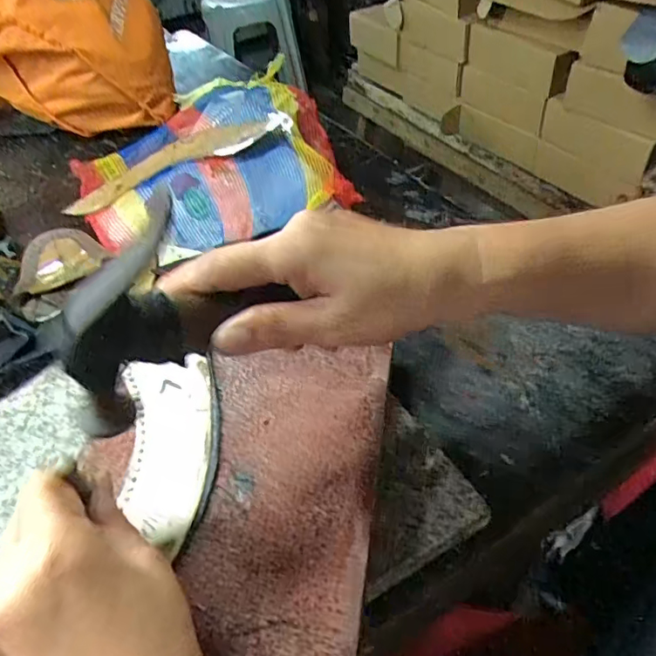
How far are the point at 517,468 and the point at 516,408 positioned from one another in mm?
43

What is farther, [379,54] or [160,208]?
[379,54]

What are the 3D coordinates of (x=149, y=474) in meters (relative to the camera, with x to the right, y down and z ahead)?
(-0.101, 0.083, 0.311)

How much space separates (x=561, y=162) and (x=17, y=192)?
2.771ft

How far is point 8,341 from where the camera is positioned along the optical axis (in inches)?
16.75

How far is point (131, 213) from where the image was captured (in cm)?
53.6

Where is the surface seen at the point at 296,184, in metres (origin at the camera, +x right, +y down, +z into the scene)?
(-0.030, -0.134, 0.511)

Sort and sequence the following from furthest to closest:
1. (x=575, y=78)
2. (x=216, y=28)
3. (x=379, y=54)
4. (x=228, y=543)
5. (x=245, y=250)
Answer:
(x=216, y=28)
(x=379, y=54)
(x=575, y=78)
(x=228, y=543)
(x=245, y=250)

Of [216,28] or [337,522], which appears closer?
[337,522]

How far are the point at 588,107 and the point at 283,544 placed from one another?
820mm

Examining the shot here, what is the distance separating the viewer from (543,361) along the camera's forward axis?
39.0 cm

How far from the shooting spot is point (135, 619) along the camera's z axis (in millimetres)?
199

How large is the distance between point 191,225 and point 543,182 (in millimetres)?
750

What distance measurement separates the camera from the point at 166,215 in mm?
524

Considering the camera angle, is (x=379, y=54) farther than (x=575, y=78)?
Yes

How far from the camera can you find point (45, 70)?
659mm

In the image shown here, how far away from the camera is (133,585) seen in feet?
0.672

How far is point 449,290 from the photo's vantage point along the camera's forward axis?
24.1 cm

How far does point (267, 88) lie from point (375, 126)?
914mm

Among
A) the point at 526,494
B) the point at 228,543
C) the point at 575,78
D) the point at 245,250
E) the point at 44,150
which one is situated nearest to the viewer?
the point at 245,250

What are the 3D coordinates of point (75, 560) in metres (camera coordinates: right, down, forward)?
(-0.090, 0.083, 0.196)

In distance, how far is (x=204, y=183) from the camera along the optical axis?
1.725 ft

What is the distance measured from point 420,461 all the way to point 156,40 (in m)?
0.728
